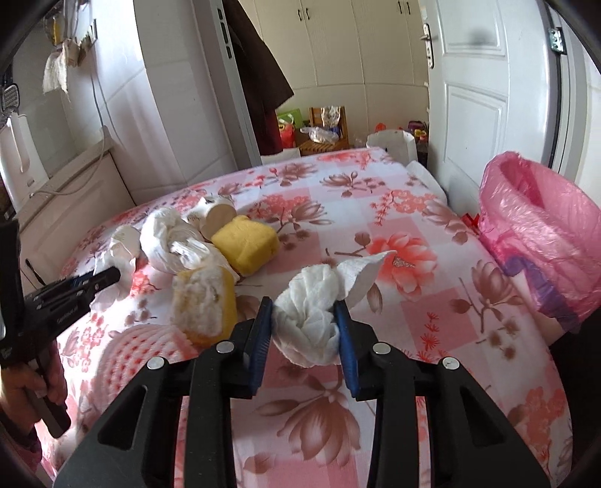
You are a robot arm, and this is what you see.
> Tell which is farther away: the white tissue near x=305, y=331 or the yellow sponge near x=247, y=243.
The yellow sponge
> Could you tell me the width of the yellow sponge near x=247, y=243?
About 0.052 metres
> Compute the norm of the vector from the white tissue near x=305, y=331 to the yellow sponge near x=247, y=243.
About 0.137 metres
